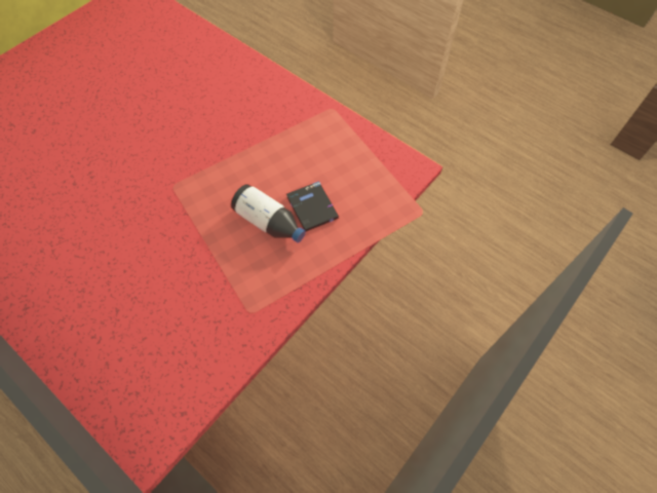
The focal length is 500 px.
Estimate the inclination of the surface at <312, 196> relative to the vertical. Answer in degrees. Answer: 90°
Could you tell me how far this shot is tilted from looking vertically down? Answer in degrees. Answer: 29°
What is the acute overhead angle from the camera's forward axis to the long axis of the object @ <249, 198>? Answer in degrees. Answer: 53°
